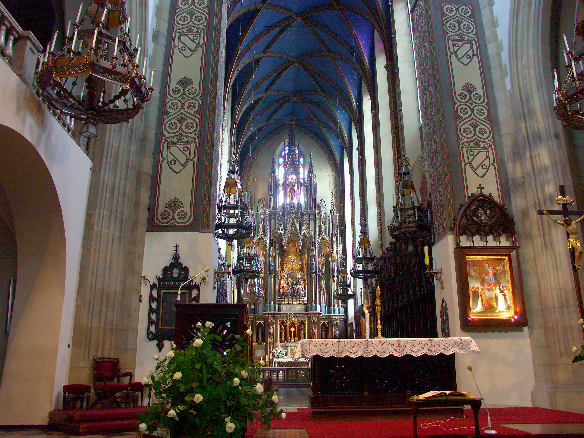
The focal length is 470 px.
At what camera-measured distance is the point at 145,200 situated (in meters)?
9.21

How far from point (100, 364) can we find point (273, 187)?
1804cm

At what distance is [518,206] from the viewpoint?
876 centimetres

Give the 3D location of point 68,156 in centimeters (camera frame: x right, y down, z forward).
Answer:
(-331, -92, 700)

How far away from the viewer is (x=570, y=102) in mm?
6033

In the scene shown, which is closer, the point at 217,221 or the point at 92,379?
the point at 92,379

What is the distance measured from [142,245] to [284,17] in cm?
1255

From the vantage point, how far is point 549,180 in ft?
27.9

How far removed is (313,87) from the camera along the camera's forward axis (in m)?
22.5

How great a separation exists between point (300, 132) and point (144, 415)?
2351 cm

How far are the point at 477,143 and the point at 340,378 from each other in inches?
209

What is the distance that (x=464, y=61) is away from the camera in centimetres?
994

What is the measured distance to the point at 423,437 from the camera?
4654 millimetres

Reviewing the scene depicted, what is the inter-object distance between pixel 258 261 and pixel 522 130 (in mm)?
10278

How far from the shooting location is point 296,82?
2241 centimetres

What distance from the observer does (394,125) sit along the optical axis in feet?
45.7

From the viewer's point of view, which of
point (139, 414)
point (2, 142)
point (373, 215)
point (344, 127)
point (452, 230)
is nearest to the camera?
point (139, 414)

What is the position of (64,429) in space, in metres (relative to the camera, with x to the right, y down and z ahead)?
(-2.88, 2.66, 5.96)

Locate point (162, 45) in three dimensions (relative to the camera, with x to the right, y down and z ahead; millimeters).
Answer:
(-2860, -3841, 10425)

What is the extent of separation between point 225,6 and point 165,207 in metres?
5.49

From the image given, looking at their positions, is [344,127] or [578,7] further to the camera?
[344,127]

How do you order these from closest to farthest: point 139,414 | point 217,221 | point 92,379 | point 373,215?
point 139,414 → point 92,379 → point 217,221 → point 373,215

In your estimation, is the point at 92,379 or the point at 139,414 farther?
the point at 92,379
